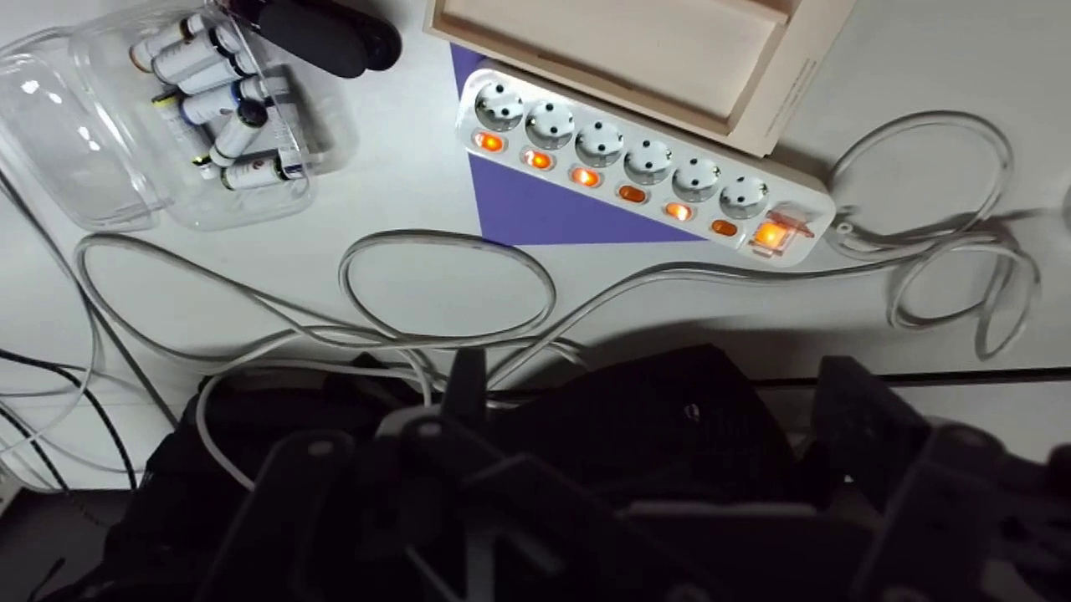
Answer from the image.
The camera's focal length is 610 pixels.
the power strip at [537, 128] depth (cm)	50
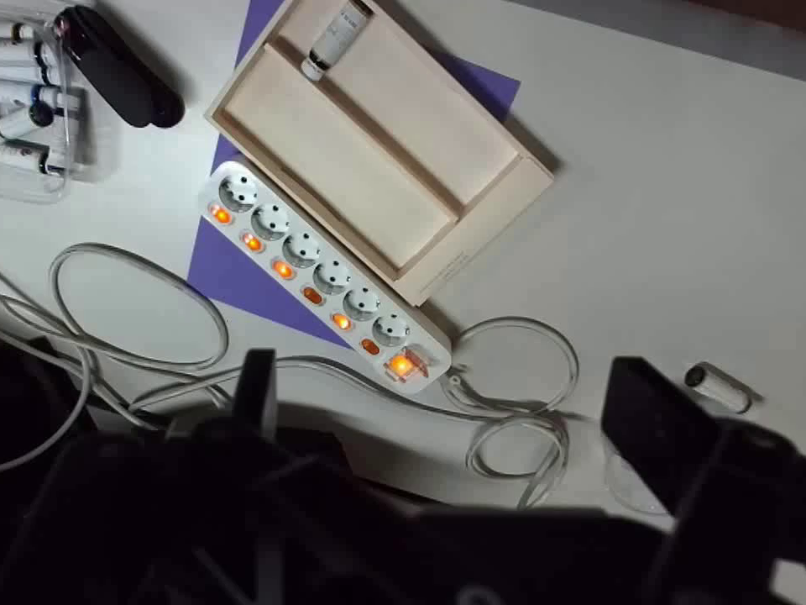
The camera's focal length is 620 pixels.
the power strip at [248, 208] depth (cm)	62
